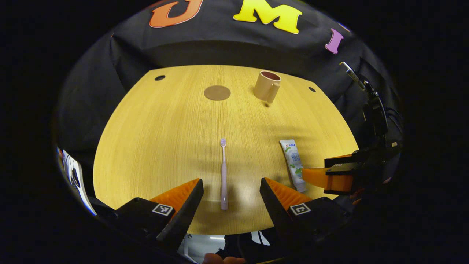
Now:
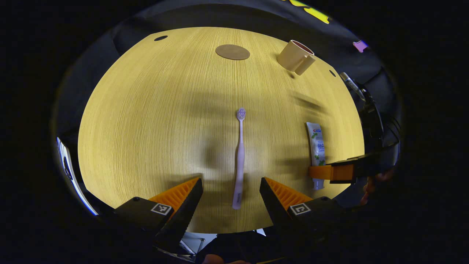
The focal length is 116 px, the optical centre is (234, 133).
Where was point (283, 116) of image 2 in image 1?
[257, 140]
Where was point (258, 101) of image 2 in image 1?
[236, 131]
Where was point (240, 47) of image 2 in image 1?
[223, 86]
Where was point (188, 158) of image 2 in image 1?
[188, 173]
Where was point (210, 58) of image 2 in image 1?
[200, 101]
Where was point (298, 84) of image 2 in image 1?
[271, 111]
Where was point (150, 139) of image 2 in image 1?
[161, 161]
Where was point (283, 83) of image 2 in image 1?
[258, 113]
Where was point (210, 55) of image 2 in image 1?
[200, 98]
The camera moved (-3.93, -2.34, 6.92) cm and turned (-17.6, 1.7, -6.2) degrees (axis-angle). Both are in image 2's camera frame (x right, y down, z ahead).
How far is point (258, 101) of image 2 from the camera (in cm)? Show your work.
Match in image 1: (236, 131)
Lens distortion: too large to triangulate
Depth ≈ 19.0 cm
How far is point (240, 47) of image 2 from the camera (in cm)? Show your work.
Match in image 1: (223, 86)
Lens distortion: too large to triangulate
Depth ≈ 23.1 cm
